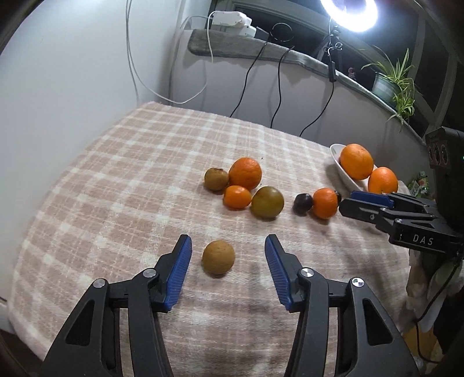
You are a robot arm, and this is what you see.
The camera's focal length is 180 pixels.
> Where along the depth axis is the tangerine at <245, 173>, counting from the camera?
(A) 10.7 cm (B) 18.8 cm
B
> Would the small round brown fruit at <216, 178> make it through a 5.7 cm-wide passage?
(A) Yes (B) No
A
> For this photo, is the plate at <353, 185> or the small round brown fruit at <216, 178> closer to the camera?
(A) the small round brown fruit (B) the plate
A
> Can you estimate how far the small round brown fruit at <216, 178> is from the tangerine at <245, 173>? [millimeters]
31 mm.
